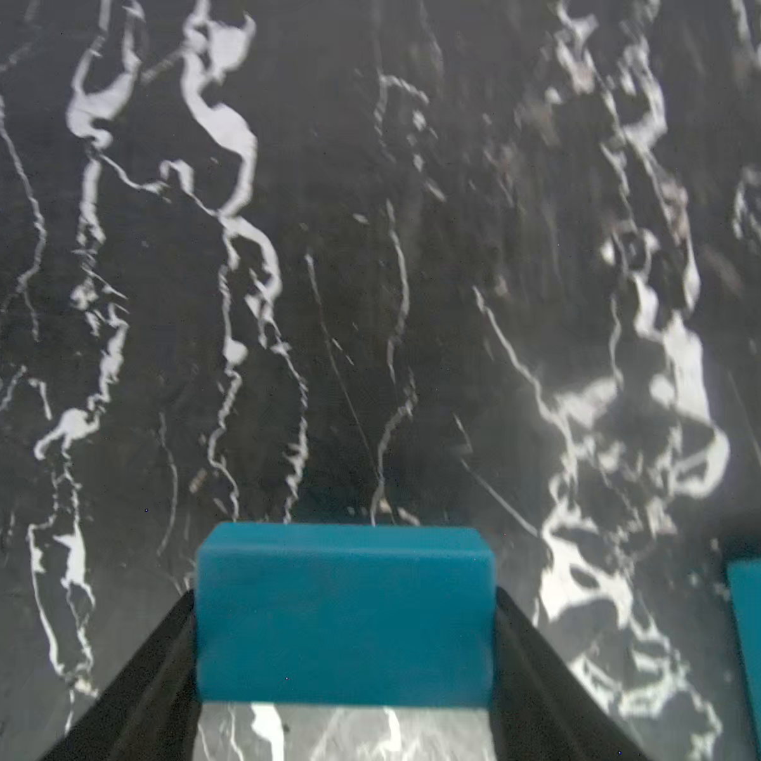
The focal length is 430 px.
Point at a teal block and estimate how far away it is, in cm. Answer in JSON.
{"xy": [340, 614], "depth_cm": 8.2}
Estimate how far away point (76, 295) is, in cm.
13.9
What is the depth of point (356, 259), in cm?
13.6
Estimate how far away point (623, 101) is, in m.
0.14
